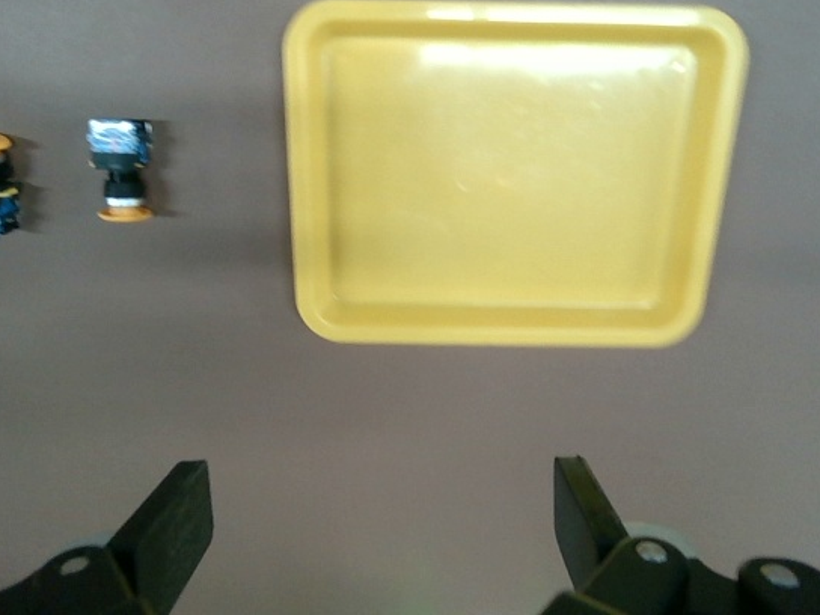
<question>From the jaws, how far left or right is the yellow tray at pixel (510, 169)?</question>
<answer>9 cm right</answer>
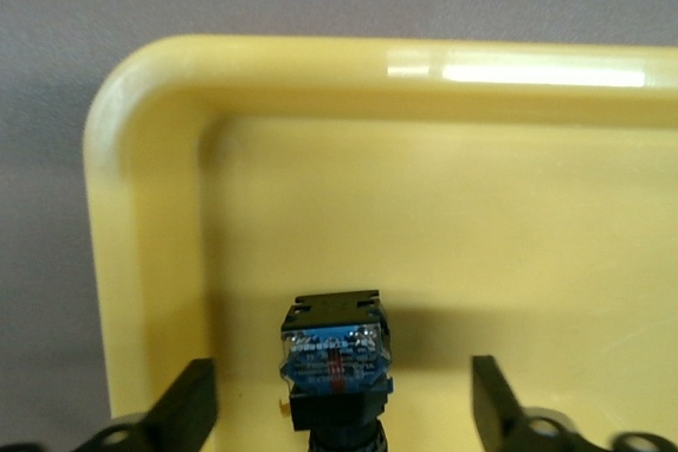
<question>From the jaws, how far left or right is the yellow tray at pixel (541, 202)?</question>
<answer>7 cm right</answer>
